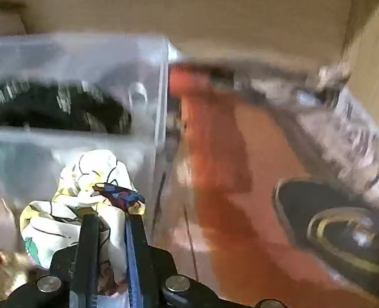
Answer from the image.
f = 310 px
Is the spot at pixel column 265, row 23 nearer to the camera than the white patterned cloth scrunchie at column 77, row 199, or the other way round?

When the white patterned cloth scrunchie at column 77, row 199 and the spot at pixel column 265, row 23 are compared by distance to the camera, the closer is the white patterned cloth scrunchie at column 77, row 199.

Is the spot at pixel column 10, row 54 further away from the camera than the spot at pixel column 163, row 30? Yes or no?

no

Work out which of the spot at pixel column 86, row 38 and the spot at pixel column 172, row 27 is closer to the camera.

The nearer to the camera, of the spot at pixel column 86, row 38 and the spot at pixel column 172, row 27, is the spot at pixel column 86, row 38.

